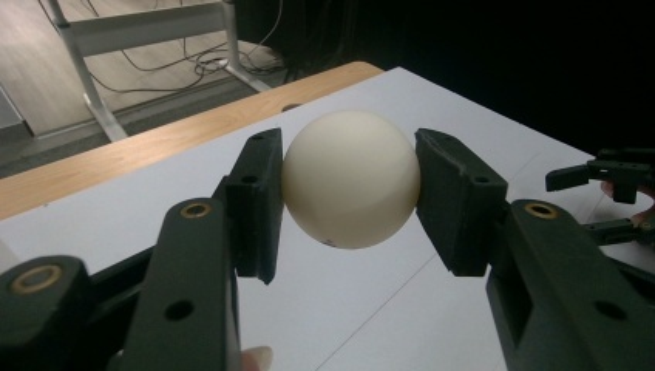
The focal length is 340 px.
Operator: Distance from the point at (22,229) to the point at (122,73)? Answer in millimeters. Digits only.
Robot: 2018
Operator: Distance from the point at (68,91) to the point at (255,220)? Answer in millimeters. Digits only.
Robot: 2211
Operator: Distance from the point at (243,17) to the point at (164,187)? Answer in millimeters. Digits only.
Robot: 1925
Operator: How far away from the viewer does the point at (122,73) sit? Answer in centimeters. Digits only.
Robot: 196.4
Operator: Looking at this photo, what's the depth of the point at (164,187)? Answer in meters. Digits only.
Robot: 0.367
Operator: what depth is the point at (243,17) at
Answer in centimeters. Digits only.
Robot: 198.2
